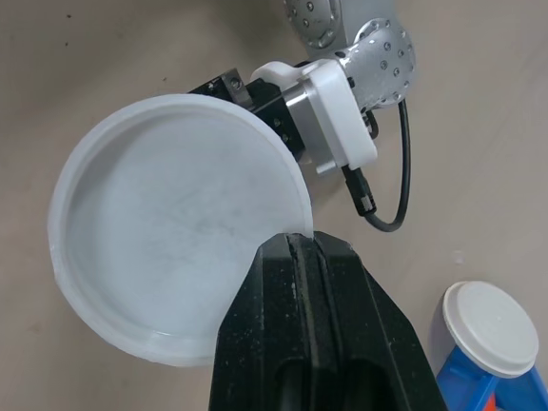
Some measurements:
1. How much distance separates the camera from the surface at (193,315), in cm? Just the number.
10.6
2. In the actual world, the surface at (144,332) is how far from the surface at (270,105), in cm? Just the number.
9.8
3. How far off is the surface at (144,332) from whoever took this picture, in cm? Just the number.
10.2
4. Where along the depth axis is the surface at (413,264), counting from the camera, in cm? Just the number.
37.5
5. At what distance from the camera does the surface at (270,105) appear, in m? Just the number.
0.153
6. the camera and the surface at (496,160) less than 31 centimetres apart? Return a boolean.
false
